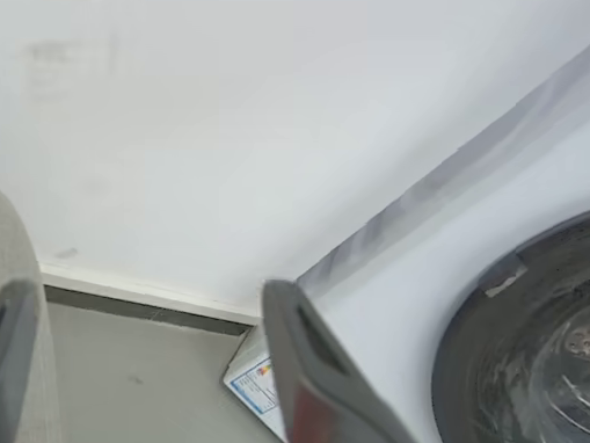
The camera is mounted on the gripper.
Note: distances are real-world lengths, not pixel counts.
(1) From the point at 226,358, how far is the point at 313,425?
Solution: The point at 226,358 and the point at 313,425 sit about 0.888 m from each other.
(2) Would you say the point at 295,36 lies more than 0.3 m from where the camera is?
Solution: Yes
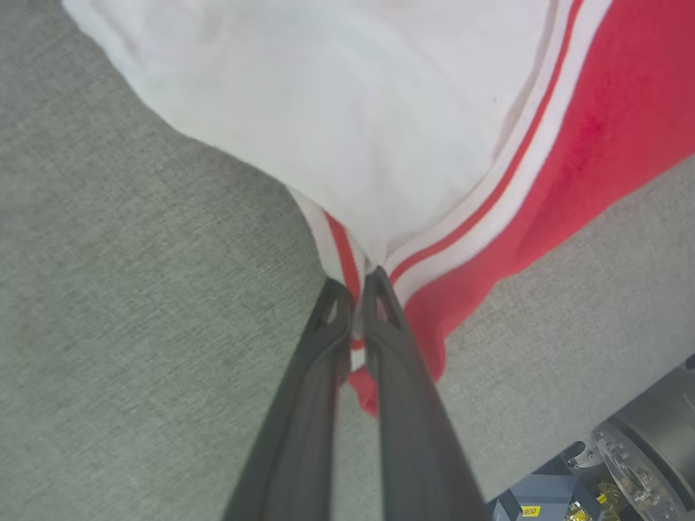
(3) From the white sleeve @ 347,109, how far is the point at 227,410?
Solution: The white sleeve @ 347,109 and the point at 227,410 sit about 0.117 m from each other.
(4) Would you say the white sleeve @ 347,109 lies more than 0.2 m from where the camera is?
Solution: No
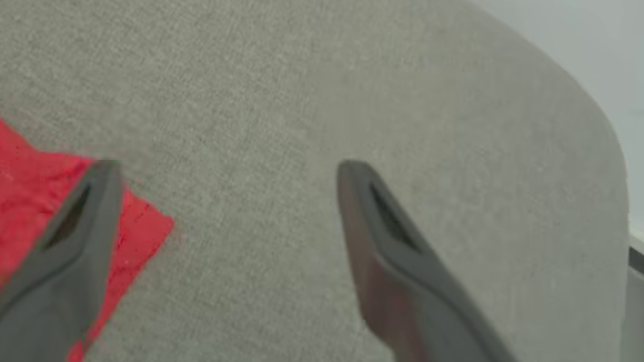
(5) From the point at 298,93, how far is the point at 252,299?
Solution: The point at 298,93 and the point at 252,299 sit about 0.103 m from each other.
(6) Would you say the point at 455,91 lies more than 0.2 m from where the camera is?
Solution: Yes
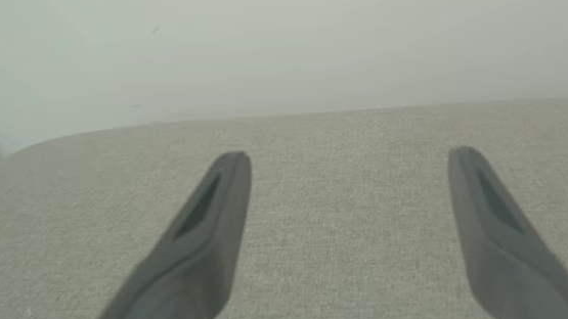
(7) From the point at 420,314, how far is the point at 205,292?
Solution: The point at 420,314 and the point at 205,292 sit about 0.198 m from each other.
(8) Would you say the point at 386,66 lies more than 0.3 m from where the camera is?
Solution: Yes
